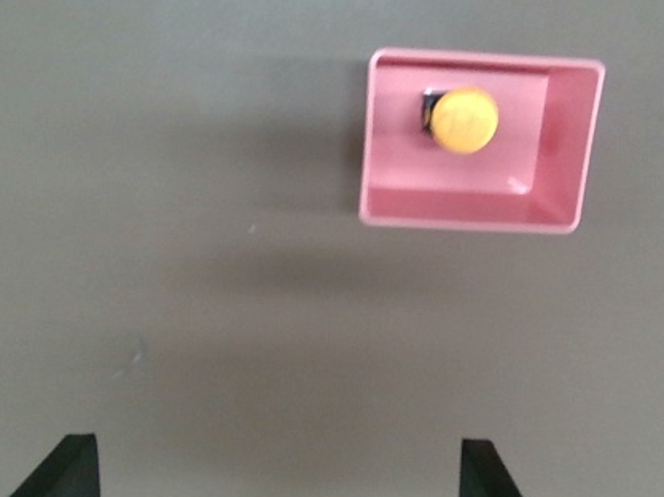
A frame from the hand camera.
**To pick up the yellow button, how wide is it across (metres)? Round it.**
Probably around 0.04 metres.

**From where this photo was taken, how far away is the yellow button (metres)? Round it.**
The yellow button sits about 0.36 metres away.

